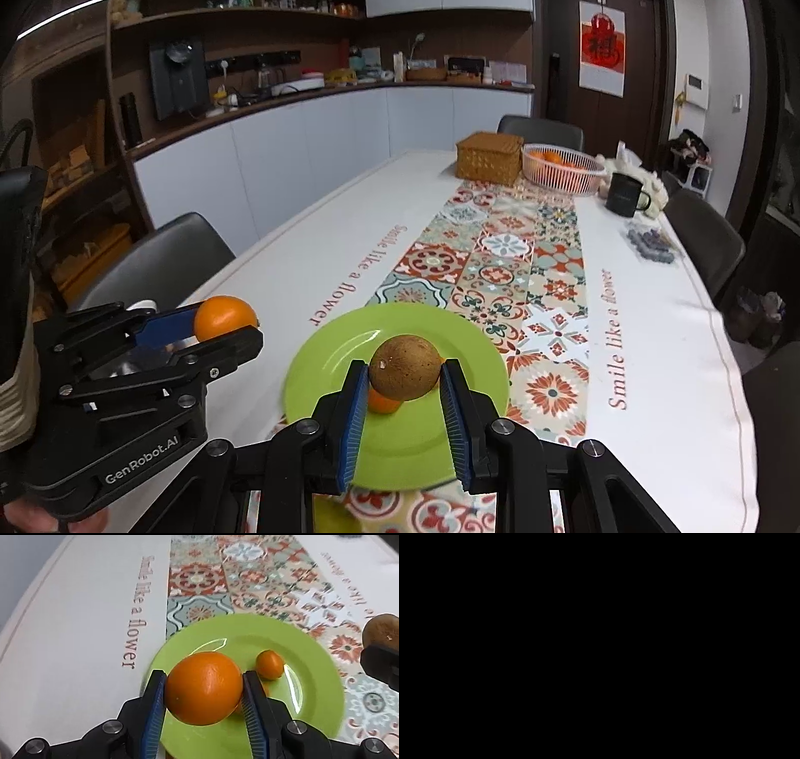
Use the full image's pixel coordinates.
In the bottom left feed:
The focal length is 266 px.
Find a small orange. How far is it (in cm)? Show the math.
Position in the image: (270, 663)
Edge pixels: (255, 663), (284, 667)
Size in the image = √((284 − 255)² + (667 − 663)²) = 29 px
Real size ≈ 3.2 cm
Depth = focal length × real size ÷ size in the image = 266 × 3.2 ÷ 29 = 29.4 cm
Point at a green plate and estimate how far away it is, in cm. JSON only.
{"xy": [310, 663], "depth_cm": 29.6}
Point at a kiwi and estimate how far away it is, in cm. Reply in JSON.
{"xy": [384, 631], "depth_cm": 11.7}
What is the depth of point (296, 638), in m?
0.322
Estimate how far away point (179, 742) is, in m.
0.226
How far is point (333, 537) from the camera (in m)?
0.606
